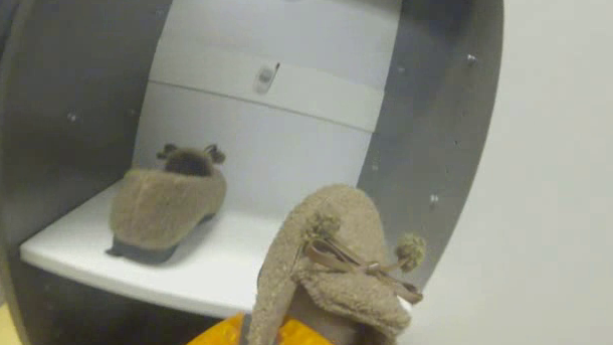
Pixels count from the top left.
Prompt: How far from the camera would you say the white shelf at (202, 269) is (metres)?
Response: about 0.237 m

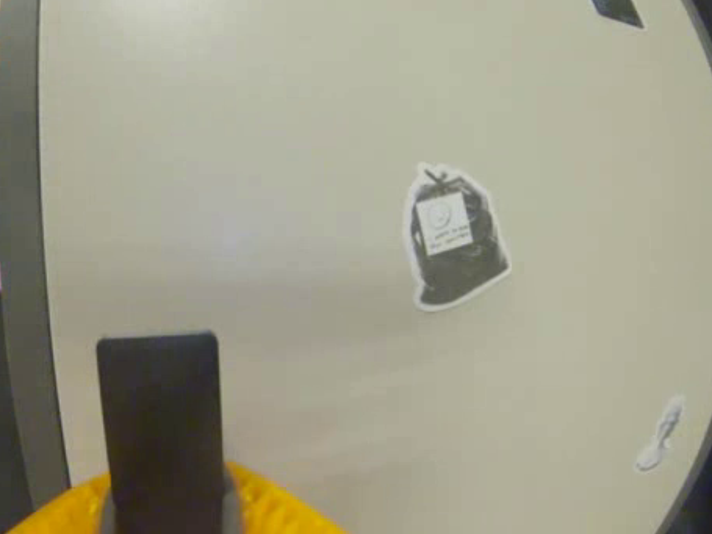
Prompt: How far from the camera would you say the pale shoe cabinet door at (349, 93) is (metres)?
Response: about 0.161 m

